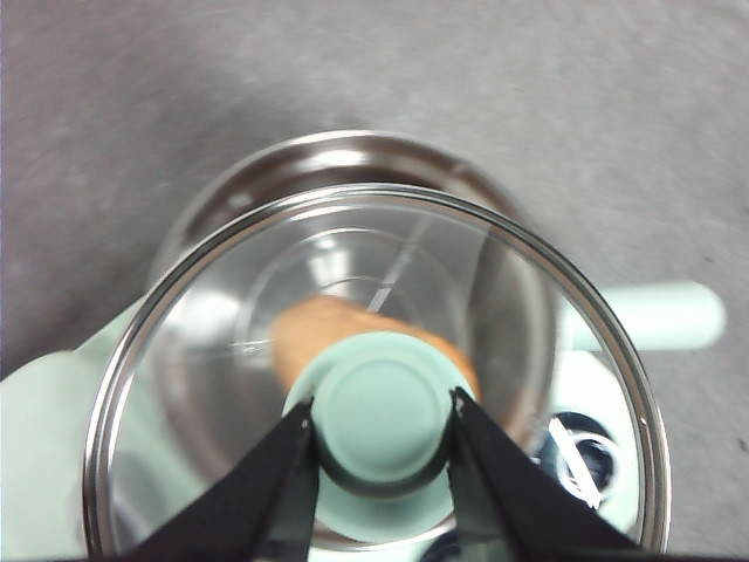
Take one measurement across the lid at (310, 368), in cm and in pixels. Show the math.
Physical size: about 15.8 cm
Edges: (108, 370), (639, 365)
Size in pixels = sqrt((639 - 108)^2 + (370 - 365)^2) = 531 px
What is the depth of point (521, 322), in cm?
18.4
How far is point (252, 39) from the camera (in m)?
0.38
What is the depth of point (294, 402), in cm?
12.1
